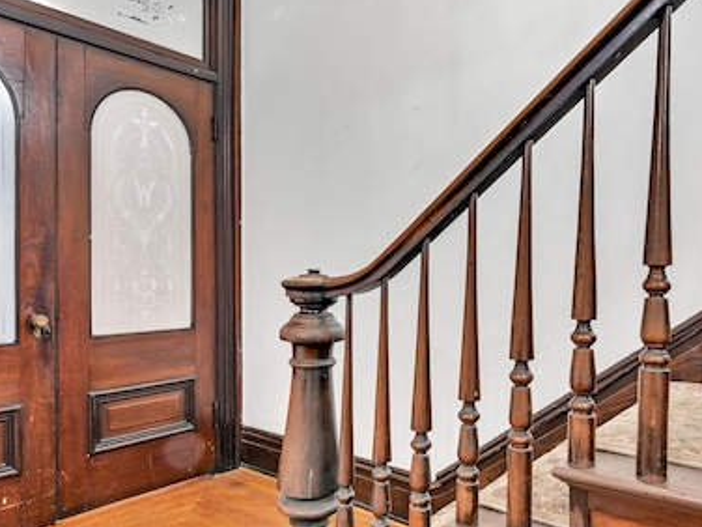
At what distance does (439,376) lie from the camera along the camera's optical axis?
82.3 inches

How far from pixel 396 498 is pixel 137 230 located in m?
1.73

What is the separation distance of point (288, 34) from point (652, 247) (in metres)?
2.41

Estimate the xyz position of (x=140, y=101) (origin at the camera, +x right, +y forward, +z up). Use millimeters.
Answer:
(-986, 2681, 766)

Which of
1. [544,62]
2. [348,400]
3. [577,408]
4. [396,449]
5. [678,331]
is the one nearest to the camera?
[577,408]

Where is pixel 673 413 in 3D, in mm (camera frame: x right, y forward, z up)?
(772, 1146, -360)

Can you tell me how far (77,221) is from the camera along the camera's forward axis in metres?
2.45

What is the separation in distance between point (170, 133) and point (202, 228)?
1.62 feet

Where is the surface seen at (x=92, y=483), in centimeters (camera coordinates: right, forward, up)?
(-114, 244, -99)

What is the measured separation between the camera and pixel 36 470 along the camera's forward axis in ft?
7.55

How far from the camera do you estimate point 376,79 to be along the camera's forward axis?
7.73ft

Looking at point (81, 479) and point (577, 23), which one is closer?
point (577, 23)

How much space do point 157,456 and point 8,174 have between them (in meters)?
1.42

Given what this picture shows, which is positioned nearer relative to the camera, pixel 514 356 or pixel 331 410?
pixel 514 356

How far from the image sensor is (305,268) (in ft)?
8.75

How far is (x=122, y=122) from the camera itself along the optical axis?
2617 mm

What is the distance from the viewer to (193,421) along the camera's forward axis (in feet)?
9.15

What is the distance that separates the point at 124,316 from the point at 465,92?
6.12 ft

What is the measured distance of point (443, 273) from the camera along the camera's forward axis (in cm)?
209

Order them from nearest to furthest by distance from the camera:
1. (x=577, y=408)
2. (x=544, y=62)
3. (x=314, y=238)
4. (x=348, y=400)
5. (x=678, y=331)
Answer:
(x=577, y=408), (x=348, y=400), (x=678, y=331), (x=544, y=62), (x=314, y=238)

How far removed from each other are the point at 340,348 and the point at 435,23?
1.47 m

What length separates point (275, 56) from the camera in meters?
2.84
